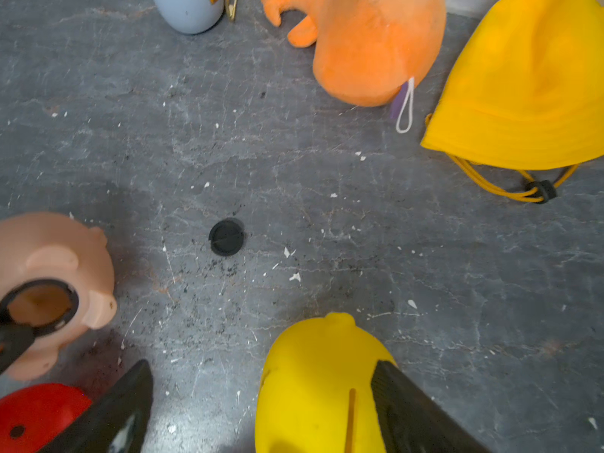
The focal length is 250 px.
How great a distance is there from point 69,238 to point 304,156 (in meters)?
0.228

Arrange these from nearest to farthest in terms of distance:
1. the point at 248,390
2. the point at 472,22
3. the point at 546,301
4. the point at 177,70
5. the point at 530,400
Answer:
the point at 248,390 < the point at 530,400 < the point at 546,301 < the point at 177,70 < the point at 472,22

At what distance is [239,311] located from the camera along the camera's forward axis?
0.242 m

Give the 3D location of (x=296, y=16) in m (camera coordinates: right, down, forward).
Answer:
(-0.009, -0.255, 0.332)

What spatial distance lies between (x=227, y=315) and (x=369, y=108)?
266 mm

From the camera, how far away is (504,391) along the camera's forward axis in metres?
0.252

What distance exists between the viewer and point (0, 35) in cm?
28.9

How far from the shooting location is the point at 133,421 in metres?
0.078

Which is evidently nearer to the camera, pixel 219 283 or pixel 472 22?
pixel 219 283

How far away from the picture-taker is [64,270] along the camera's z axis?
161 mm

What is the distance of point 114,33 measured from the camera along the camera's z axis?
30.4 centimetres

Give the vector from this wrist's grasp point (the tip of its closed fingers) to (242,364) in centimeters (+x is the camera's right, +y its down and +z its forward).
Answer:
(-4.4, 6.9, 13.7)

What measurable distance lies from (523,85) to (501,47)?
44 millimetres

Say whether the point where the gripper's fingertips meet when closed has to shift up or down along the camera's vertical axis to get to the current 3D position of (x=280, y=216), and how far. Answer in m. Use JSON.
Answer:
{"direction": "up", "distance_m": 0.061}

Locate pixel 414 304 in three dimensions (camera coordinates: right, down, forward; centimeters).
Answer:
(10.6, 7.0, 26.2)

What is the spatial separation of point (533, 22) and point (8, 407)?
56.9 cm

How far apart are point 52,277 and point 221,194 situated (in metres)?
0.156

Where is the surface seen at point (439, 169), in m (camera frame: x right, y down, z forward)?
(0.146, -0.057, 0.298)

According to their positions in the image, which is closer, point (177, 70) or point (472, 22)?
point (177, 70)

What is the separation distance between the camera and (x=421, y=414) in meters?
0.071

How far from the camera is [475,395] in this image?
249 millimetres

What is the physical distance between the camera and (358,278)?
0.860ft

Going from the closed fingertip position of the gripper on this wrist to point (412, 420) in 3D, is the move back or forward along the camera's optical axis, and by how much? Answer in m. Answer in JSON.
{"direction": "back", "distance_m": 0.025}

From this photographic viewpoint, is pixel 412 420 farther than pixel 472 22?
No

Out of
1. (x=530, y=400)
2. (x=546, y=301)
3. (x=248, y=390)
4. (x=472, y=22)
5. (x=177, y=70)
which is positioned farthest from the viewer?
(x=472, y=22)

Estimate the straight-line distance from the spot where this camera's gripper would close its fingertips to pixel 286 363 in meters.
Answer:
0.079

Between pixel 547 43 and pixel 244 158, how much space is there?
34.0cm
